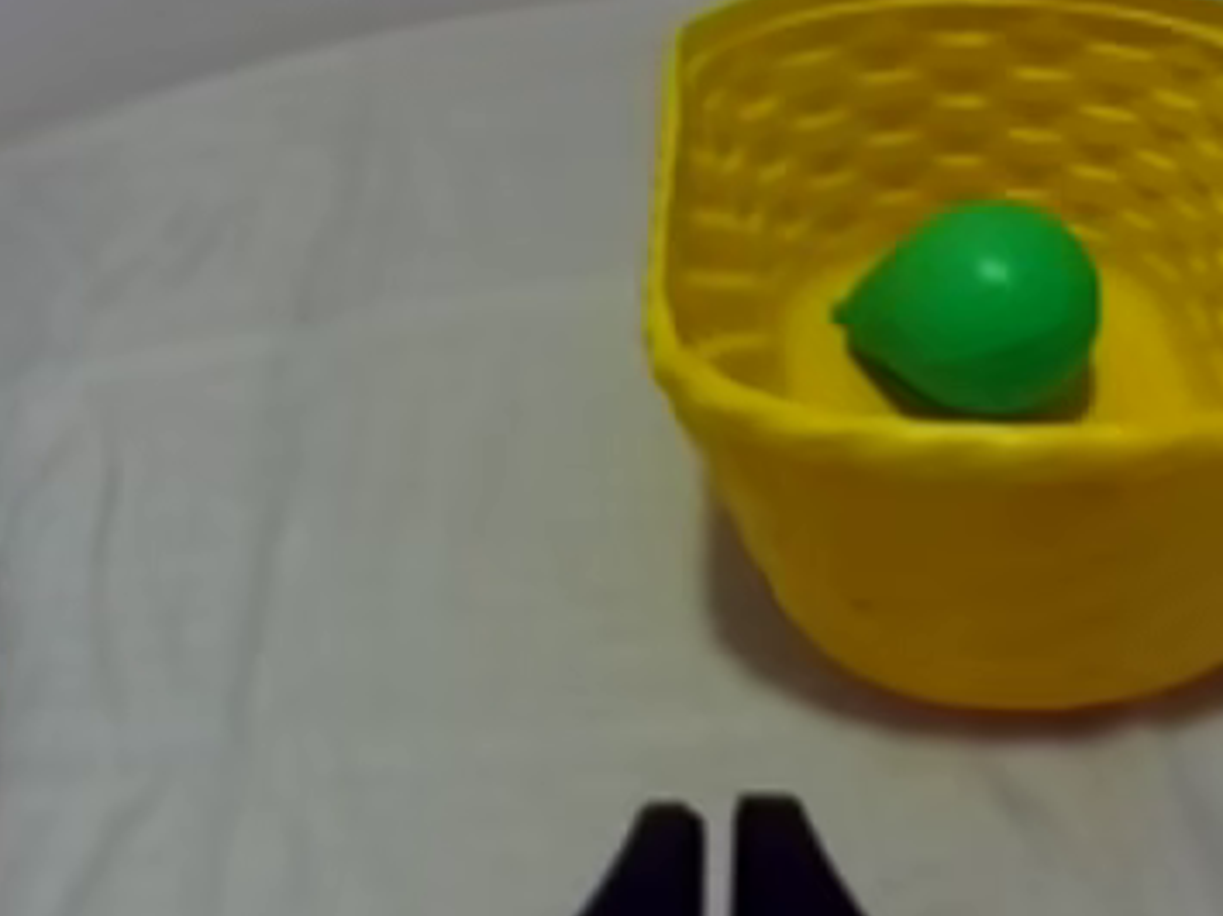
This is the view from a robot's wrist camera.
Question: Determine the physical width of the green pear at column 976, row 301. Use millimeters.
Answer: 66 millimeters

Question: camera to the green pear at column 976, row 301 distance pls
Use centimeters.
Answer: 36.2 centimeters

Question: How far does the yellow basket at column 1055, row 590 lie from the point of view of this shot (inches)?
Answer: 10.7 inches

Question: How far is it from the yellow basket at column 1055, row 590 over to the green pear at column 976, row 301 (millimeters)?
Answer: 118 millimeters

